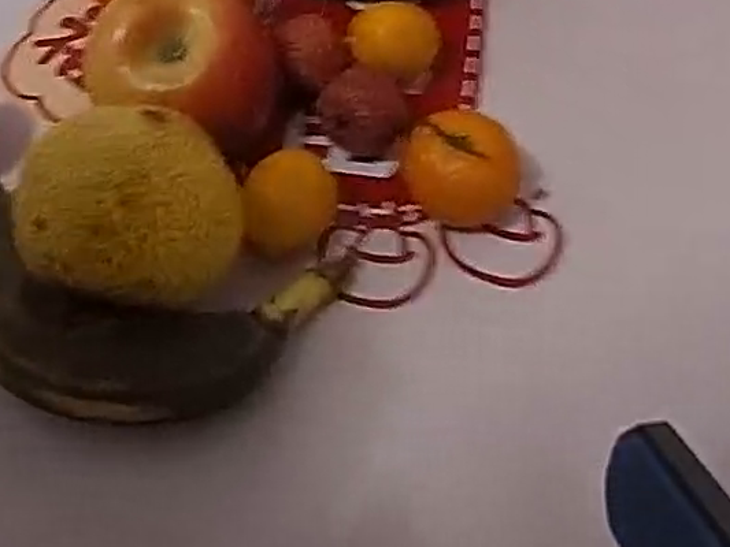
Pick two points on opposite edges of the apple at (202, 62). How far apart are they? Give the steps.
Actual size ~ 6.7 cm
Edges: (95, 21), (277, 92)
Apparent size = sqrt((277 - 95)**2 + (92 - 21)**2) = 195 px
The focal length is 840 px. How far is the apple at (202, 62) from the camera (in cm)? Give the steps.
Distance = focal length * actual size / apparent size = 840 * 6.7 / 195 = 28.9 cm
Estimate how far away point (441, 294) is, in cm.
26.4
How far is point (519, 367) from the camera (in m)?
0.24
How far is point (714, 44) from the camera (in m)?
0.32
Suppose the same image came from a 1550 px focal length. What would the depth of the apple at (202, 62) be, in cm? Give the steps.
Distance = focal length * actual size / apparent size = 1550 * 6.7 / 195 = 53.3 cm
